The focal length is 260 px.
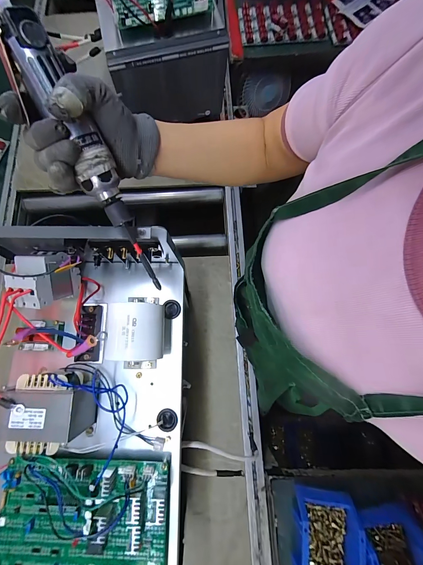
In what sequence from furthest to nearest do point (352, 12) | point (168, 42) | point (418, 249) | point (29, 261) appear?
point (352, 12) → point (168, 42) → point (29, 261) → point (418, 249)

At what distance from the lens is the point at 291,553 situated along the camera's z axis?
543mm

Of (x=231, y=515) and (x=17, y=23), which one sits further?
(x=231, y=515)

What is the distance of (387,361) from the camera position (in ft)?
0.663

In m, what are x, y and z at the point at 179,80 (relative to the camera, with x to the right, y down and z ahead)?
(-0.081, -0.479, 0.581)

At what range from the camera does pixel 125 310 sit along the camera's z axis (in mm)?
325

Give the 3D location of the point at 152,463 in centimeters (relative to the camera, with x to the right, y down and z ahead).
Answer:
(-8.2, 23.5, 34.8)

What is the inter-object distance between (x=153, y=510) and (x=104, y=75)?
94.6 cm

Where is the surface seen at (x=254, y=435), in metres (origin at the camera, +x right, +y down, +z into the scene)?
(0.089, 0.340, 0.621)

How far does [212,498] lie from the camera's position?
590 mm

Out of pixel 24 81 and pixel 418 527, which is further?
pixel 418 527

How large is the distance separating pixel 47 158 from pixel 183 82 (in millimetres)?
538

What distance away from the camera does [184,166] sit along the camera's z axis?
0.311 metres

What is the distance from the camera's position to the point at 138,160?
0.865 feet

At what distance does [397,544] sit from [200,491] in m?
0.374

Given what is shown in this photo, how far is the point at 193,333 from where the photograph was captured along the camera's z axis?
2.094 ft

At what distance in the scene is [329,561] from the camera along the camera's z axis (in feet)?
1.747

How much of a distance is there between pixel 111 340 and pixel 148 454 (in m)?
0.175

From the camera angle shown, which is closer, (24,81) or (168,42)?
(24,81)

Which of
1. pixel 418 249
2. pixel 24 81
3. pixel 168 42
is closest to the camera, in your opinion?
pixel 418 249

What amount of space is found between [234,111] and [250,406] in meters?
0.869

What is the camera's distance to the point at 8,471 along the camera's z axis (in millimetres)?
329

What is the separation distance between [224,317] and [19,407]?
458mm
